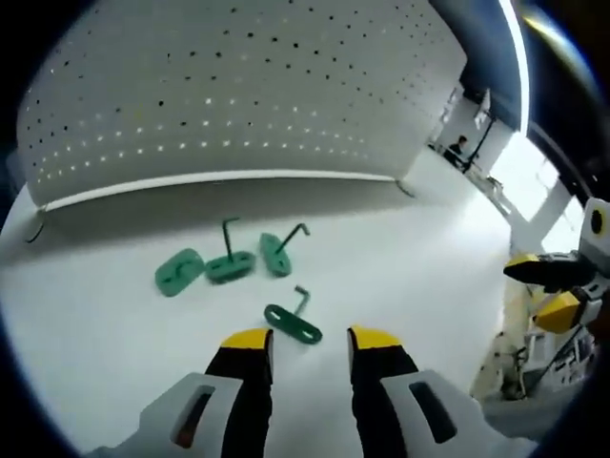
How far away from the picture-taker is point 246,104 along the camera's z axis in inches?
7.05

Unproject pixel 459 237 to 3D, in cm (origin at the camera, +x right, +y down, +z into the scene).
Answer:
(34.7, 0.8, 37.0)

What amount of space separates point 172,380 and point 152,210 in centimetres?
16.6

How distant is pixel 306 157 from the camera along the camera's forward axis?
27.7cm

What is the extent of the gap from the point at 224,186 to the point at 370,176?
0.276 meters

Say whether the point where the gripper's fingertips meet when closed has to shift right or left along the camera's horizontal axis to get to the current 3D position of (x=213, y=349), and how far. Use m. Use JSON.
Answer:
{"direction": "left", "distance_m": 0.062}

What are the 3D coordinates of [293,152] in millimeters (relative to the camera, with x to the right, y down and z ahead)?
(-21, -110, 259)

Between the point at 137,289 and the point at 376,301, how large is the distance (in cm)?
21.5

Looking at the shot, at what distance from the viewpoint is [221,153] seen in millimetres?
211

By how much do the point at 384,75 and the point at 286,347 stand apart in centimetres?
33.9

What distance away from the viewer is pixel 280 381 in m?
0.112

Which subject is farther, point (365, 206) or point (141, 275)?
point (365, 206)

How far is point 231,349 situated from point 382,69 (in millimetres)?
335

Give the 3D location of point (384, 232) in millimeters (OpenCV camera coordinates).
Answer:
(106, -2, 270)

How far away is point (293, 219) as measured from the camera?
227 mm

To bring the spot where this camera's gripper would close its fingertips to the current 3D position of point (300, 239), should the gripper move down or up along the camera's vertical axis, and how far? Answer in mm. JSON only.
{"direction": "up", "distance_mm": 44}

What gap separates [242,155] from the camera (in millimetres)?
227

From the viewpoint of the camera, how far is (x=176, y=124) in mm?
155

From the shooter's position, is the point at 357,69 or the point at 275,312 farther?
the point at 357,69

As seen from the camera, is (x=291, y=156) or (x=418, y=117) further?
(x=418, y=117)

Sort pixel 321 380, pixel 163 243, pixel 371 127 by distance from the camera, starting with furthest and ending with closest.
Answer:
pixel 371 127 > pixel 163 243 > pixel 321 380

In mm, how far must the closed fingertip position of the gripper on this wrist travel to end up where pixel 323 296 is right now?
51

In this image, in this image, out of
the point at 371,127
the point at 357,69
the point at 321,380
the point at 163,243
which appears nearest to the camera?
the point at 321,380

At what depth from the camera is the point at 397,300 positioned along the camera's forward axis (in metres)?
0.193

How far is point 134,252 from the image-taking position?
13.3 centimetres

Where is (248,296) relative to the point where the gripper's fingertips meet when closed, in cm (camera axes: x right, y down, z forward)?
(-4.5, -0.1, 2.5)

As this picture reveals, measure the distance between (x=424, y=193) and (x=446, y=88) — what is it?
10.99 inches
